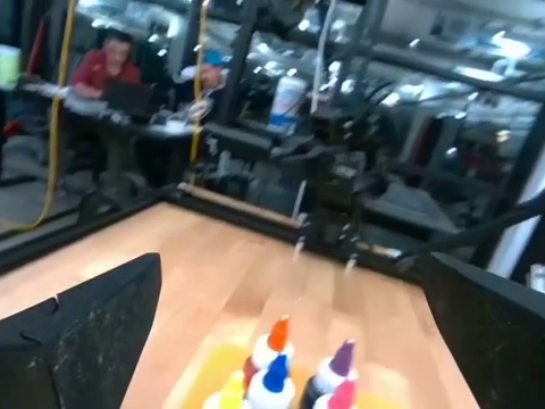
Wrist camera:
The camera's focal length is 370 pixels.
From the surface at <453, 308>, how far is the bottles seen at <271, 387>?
0.17 m

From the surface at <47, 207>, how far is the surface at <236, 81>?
2.24 m

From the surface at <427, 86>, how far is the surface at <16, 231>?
3.13 m

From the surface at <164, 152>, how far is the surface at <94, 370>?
2.51 m

